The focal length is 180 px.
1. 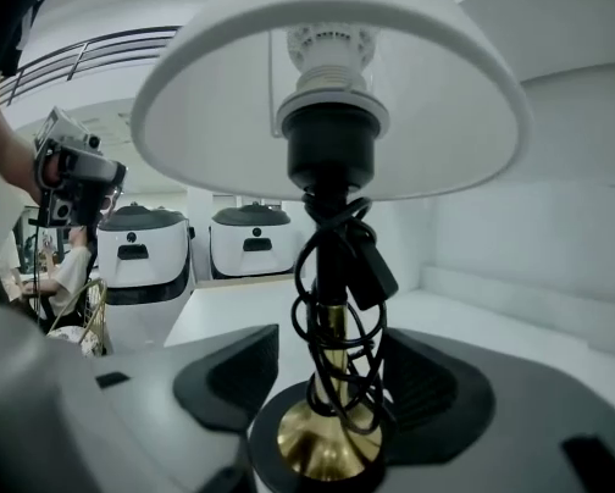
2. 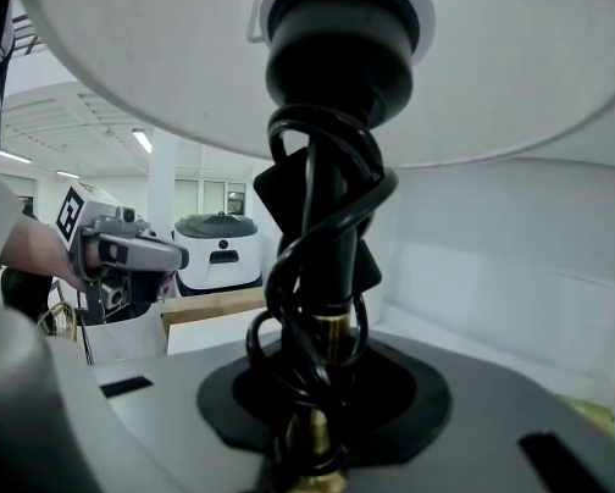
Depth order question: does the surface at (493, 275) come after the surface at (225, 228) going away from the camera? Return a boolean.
False
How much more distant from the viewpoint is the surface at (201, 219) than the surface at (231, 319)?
The surface at (201, 219) sits 45.4 cm further back.
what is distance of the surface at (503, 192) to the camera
24.7 cm or so.
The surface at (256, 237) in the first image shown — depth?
About 109.7 cm.
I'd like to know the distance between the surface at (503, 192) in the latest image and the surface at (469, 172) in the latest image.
Roughly 9.1 cm.
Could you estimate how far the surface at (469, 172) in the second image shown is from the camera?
About 30.5 cm.
